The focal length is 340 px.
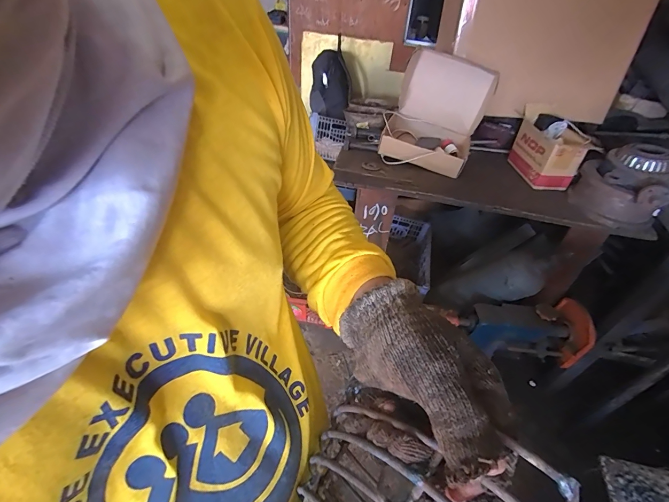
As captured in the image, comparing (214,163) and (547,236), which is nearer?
(214,163)

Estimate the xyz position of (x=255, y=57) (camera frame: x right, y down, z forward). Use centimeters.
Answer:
(-4.9, -12.0, 21.4)

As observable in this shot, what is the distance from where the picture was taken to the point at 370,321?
23.9 centimetres

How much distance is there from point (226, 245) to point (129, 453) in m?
0.122

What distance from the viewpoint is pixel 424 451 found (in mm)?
196

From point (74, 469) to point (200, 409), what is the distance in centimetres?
7.0

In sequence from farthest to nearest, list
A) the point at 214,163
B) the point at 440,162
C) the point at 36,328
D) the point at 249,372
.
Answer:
the point at 440,162 > the point at 249,372 > the point at 214,163 > the point at 36,328

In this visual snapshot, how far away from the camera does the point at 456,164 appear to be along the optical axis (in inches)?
41.28

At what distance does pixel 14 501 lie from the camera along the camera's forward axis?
13.9 cm

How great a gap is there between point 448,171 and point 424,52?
406 mm

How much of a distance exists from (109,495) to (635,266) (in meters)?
1.585

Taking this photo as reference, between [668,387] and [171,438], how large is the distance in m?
1.580

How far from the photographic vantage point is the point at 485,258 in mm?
1577

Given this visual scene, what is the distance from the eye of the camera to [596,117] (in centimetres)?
118.0

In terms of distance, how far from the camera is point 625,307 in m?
1.272

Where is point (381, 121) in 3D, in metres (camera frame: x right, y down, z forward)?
(0.188, -0.522, 1.384)

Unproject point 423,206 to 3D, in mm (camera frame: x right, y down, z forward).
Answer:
(500, -251, 1931)

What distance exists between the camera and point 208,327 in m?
0.202

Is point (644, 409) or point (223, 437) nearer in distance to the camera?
point (223, 437)

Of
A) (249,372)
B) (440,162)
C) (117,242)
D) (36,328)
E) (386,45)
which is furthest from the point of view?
(386,45)

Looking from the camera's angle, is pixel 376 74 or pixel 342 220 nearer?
pixel 342 220

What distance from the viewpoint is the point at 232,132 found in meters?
0.201

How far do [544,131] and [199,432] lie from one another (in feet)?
4.086
